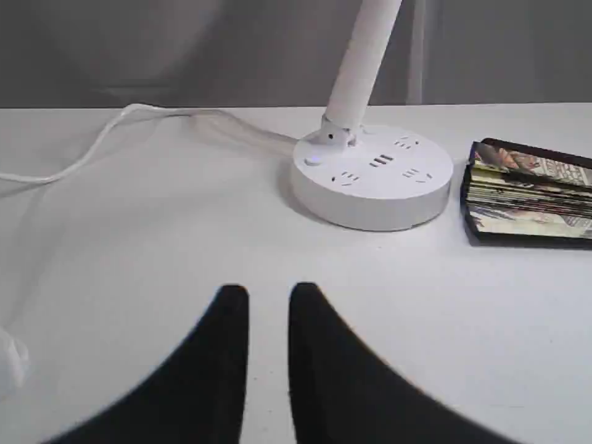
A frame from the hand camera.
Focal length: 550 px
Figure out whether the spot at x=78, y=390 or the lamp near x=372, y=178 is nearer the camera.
The spot at x=78, y=390.
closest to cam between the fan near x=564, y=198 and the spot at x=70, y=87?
The fan near x=564, y=198.
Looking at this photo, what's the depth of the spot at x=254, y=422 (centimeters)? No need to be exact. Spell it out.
Thirty-one centimetres.
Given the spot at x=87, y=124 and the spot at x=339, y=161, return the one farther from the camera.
The spot at x=87, y=124.
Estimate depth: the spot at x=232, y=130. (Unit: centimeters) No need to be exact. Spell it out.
Sixty-one centimetres.
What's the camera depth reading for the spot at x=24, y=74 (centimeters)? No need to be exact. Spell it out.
One hundred eight centimetres.
